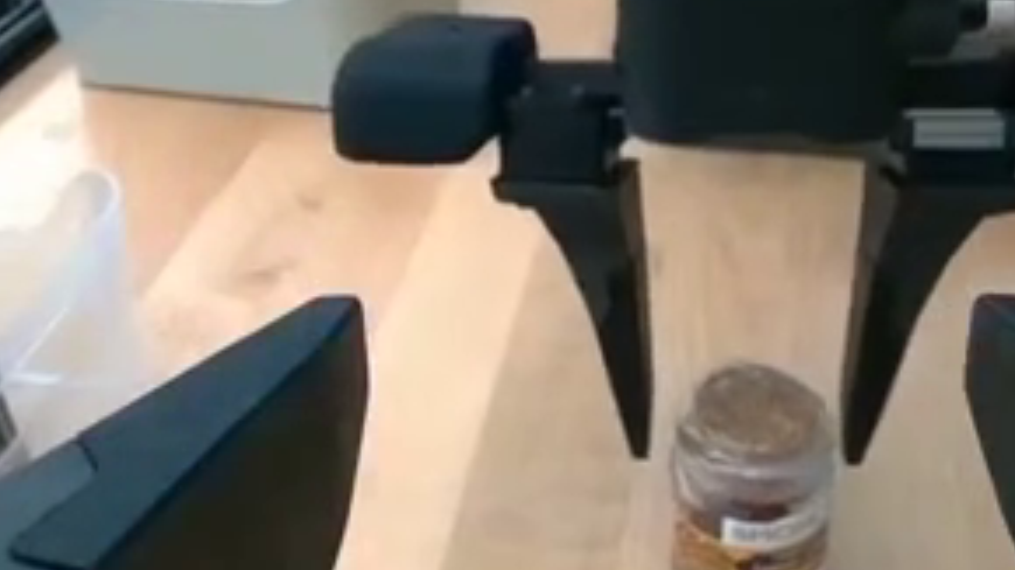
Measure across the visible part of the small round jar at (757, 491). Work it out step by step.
True span: about 3.8 cm
Endpoints: (673, 491), (831, 491)
Span in the image = 831 - 673 = 158 px
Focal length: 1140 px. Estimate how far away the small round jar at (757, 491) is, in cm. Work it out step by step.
Distance = focal length * true span / span in the image = 1140 * 3.8 / 158 = 27.4 cm
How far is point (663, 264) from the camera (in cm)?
41.8
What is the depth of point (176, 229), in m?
0.457
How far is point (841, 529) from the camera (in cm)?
31.0
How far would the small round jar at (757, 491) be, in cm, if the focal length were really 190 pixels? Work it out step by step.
Distance = focal length * true span / span in the image = 190 * 3.8 / 158 = 4.6 cm
